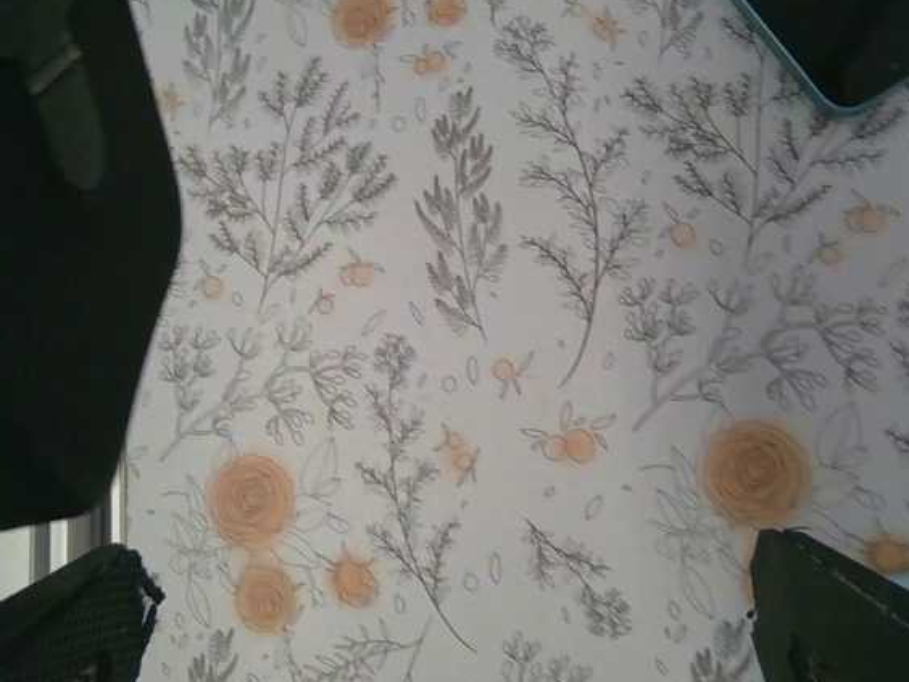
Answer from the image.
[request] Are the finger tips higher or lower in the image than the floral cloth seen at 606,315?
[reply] Lower
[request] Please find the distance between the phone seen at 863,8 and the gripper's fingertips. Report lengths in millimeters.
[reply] Approximately 281 millimeters
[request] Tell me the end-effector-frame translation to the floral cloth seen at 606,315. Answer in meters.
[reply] Right: 0.059 meters; down: 0.040 meters; forward: 0.183 meters
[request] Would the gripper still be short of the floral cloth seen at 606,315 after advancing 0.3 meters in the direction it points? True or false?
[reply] False
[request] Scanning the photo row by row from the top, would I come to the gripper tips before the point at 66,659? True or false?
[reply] True
